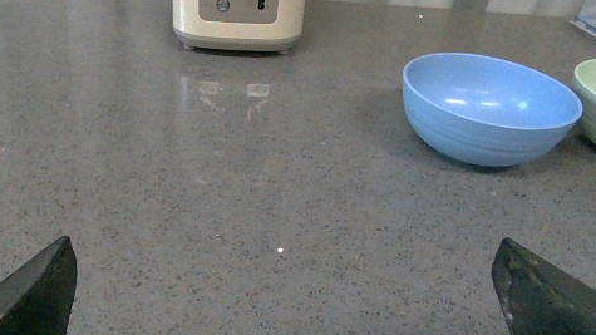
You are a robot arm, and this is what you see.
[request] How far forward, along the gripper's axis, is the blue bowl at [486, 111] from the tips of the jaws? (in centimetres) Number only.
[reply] 33.3
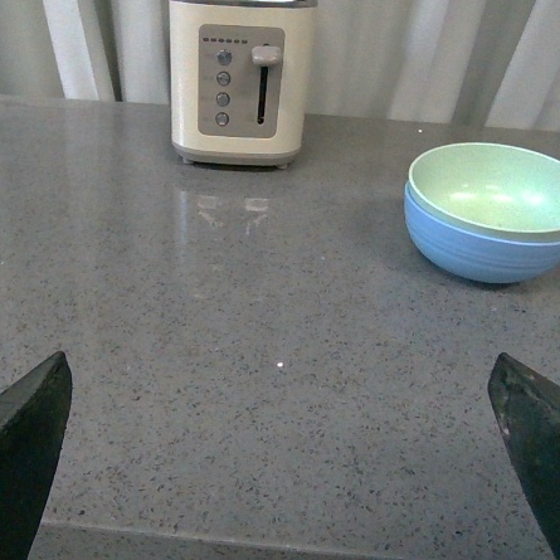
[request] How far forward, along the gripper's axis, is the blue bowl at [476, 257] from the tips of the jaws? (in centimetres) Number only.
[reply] 24.3
